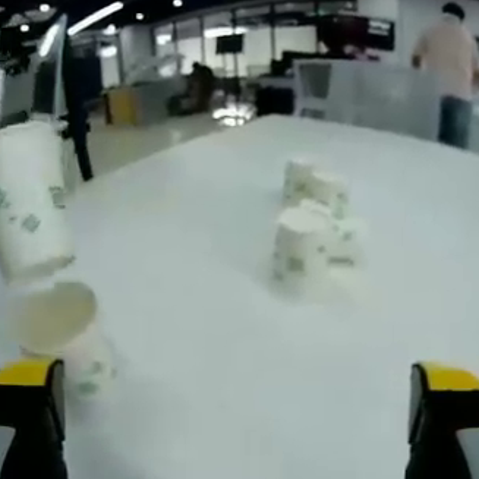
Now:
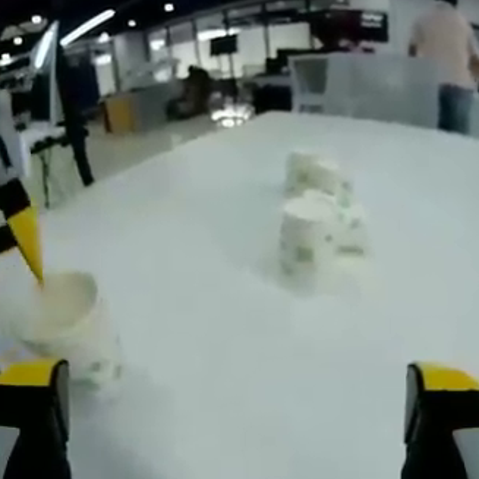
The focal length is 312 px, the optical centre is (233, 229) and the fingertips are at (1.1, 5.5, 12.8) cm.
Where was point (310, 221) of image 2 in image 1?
[302, 233]
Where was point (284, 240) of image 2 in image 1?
[278, 251]
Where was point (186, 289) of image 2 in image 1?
[181, 291]
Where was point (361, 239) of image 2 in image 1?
[353, 251]
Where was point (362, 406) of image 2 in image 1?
[349, 413]
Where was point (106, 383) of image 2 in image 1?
[101, 384]
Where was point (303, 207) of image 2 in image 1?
[298, 218]
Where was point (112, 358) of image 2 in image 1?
[106, 361]
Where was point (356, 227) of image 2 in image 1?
[349, 240]
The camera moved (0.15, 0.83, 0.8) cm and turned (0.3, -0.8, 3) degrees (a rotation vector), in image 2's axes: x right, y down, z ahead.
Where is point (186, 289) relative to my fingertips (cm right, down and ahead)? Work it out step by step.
Match in image 1: (181, 291)
Lens distortion: small
With the camera's turn undone = (181, 291) rotated by (-0.3, 0.8, -3) degrees = (189, 295)
Disparity in y = 295 - 289 = 6 px, too small to triangulate
Estimated depth ≈ 33.1 cm
Right of the camera = (x - centre x) × depth / focal length = (186 - 233) × 33.1 / 312 = -5.0 cm
Down from the camera = (y - centre y) × depth / focal length = (289 - 229) × 33.1 / 312 = 6.4 cm
Offset = (right, down, depth) - fingertips = (-5.0, 6.4, 33.1) - (1.1, 5.5, 12.8) = (-6.1, 0.9, 20.3) cm
Between the fingers? no
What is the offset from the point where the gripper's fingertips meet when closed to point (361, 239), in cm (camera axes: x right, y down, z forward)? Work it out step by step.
Match in image 1: (353, 251)
Lens distortion: small
With the camera's turn undone = (353, 251) rotated by (-0.3, 0.8, -3) degrees = (359, 246)
Disparity in y = 246 - 239 = 7 px, too small to triangulate
Estimated depth ≈ 34.2 cm
Right of the camera ≈ 14.9 cm
Down from the camera ≈ 1.2 cm
Offset = (right, down, depth) - fingertips = (14.9, 1.2, 34.2) - (1.1, 5.5, 12.8) = (13.8, -4.3, 21.4) cm
Between the fingers? no
